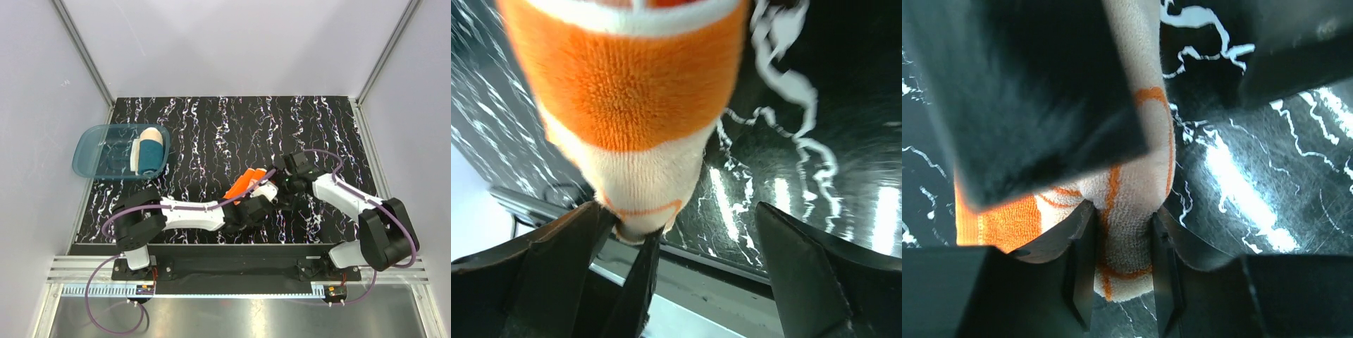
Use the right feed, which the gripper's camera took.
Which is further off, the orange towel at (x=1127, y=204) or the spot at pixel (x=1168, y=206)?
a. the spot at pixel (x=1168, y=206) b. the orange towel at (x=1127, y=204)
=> a.
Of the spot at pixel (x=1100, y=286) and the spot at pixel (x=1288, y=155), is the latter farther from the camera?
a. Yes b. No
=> a.
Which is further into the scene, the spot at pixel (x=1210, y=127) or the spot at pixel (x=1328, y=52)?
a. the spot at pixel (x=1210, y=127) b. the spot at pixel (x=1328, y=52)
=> a.
